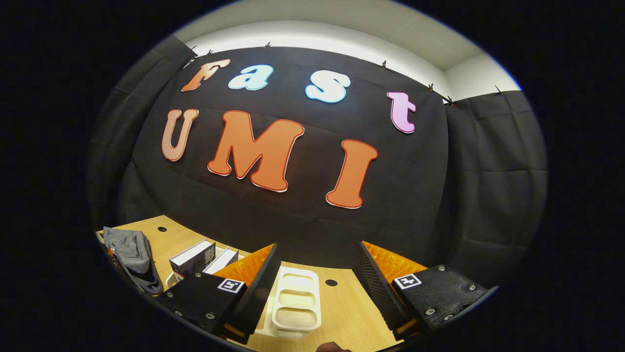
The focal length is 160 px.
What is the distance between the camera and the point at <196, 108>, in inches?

21.3 inches

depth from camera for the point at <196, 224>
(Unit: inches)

23.4 inches

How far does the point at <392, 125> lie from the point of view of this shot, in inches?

24.1 inches

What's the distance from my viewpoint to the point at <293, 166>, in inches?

23.3 inches

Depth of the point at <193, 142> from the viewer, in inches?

21.8 inches

